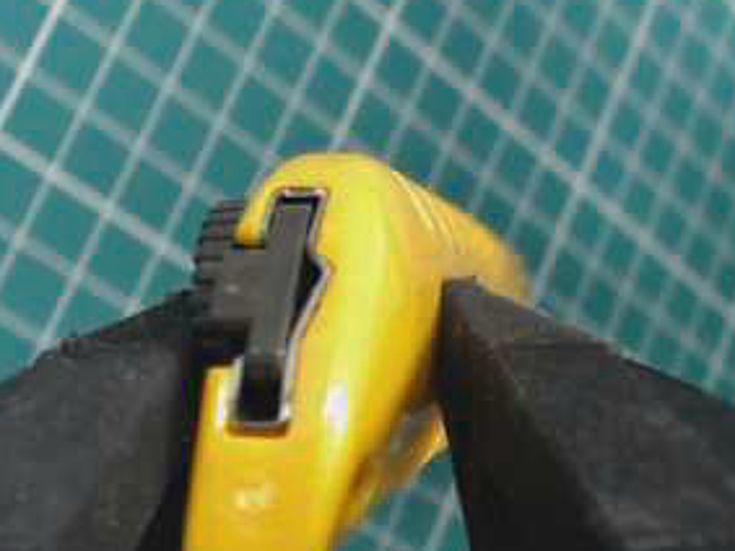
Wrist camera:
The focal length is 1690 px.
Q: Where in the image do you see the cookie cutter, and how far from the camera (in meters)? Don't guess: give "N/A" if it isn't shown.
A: N/A
